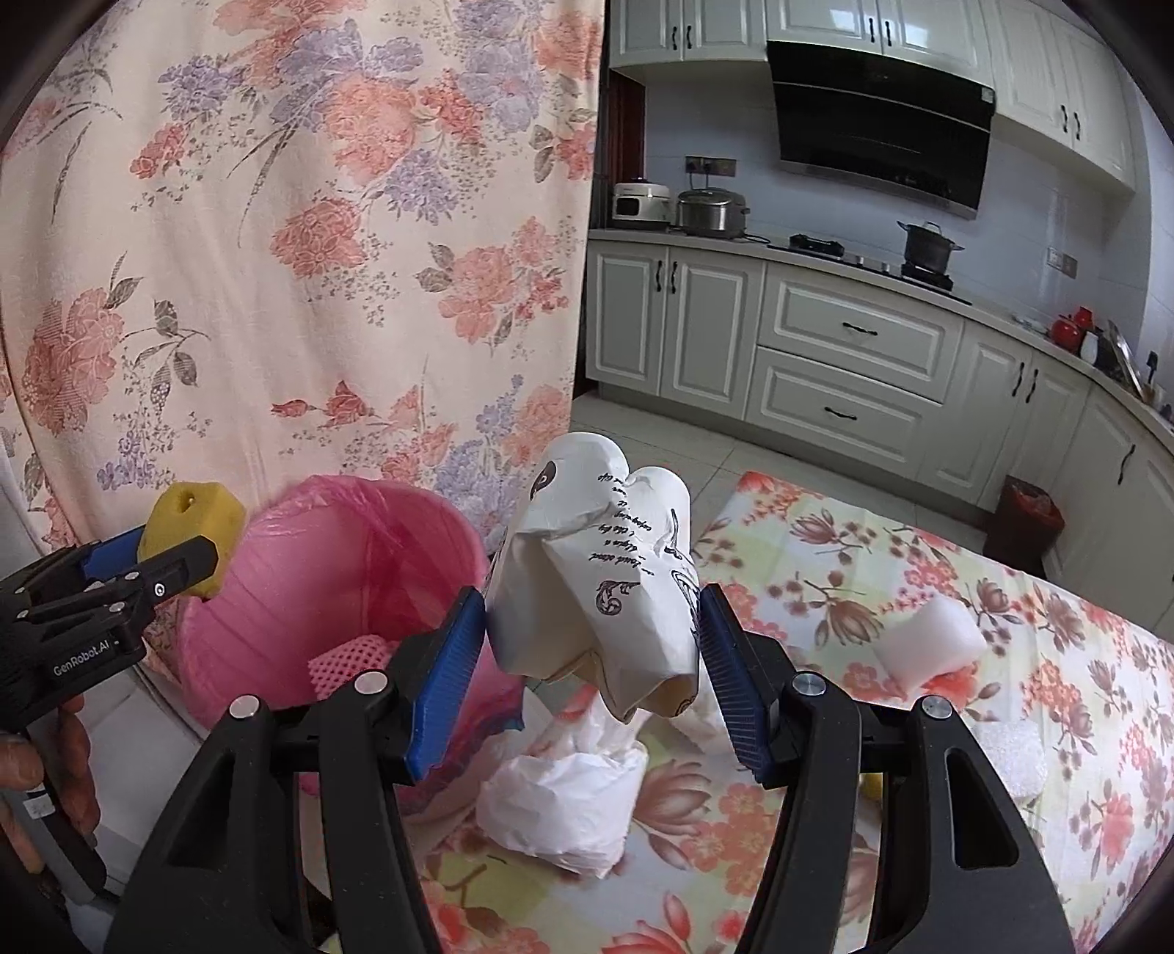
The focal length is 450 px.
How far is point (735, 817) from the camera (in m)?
0.201
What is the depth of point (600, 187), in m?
1.897
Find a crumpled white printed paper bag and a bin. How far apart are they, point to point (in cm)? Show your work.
Crumpled white printed paper bag: pixel (610, 580), depth: about 9.8 cm
Bin: pixel (294, 588), depth: about 34.2 cm
Offset in the image plane: about 28.3 cm
Depth offset = 34.2 - 9.8 = 24.4 cm
Straight-line distance = sqrt(offset in the image plane^2 + depth offset^2) = sqrt(28.3^2 + 24.4^2) = 37.4 cm
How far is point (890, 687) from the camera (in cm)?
25.9
